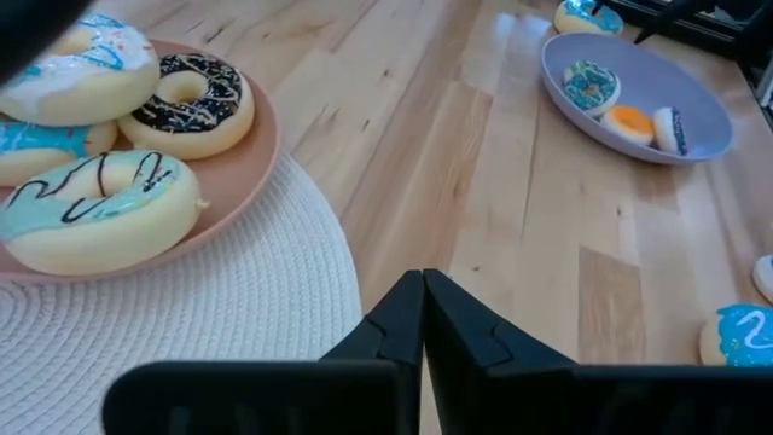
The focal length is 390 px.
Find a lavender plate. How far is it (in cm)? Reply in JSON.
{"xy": [658, 86], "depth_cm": 42.4}
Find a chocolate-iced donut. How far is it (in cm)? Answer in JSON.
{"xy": [191, 122], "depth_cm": 22.9}
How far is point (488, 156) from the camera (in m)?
0.32
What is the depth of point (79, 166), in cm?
19.7
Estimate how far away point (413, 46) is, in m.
0.40
